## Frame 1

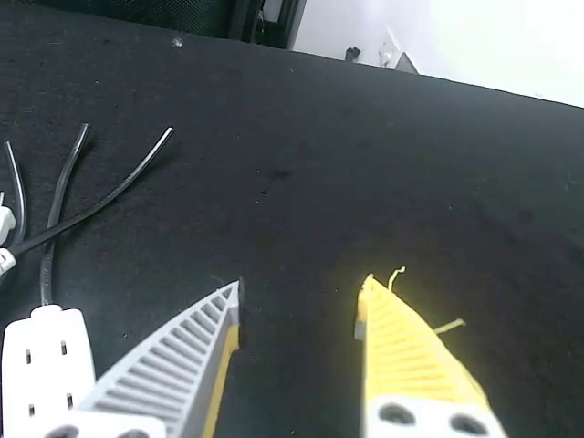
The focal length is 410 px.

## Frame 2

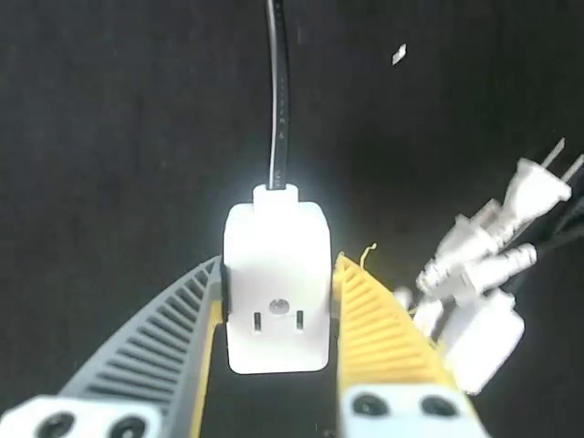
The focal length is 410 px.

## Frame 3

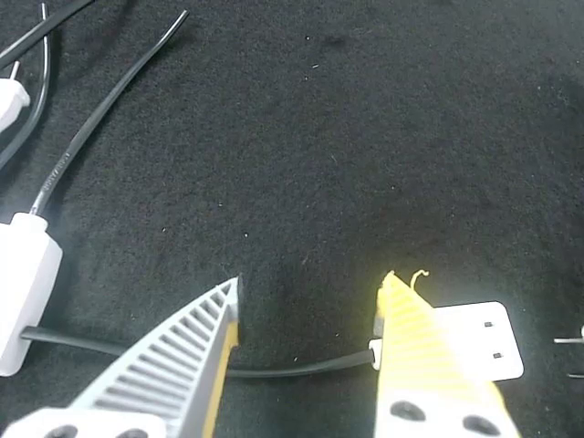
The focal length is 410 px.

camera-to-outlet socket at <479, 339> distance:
168 millimetres
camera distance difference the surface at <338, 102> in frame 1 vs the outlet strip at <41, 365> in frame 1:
218 millimetres
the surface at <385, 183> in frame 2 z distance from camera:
188 millimetres
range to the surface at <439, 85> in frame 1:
454 millimetres
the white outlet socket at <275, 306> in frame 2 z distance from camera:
127 millimetres
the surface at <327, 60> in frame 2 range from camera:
168 millimetres
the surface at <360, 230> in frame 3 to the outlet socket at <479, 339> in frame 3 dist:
68 millimetres
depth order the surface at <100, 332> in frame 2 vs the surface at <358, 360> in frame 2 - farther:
the surface at <100, 332> in frame 2
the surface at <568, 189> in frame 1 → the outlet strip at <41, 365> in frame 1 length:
418 millimetres
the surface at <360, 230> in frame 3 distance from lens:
201 millimetres
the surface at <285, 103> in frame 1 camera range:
361 millimetres
